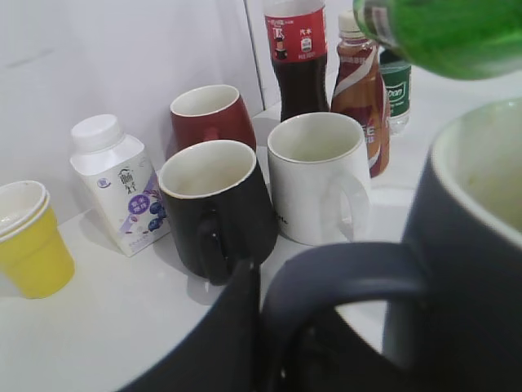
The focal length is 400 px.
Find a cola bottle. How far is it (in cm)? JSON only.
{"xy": [294, 56], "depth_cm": 42.2}
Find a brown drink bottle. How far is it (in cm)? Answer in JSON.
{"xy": [362, 95], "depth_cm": 38.4}
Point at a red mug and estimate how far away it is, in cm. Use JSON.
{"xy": [210, 118], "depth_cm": 42.1}
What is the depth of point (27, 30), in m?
0.372
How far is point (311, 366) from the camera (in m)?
0.068
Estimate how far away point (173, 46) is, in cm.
47.7
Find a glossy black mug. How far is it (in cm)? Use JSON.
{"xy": [217, 209], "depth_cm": 30.0}
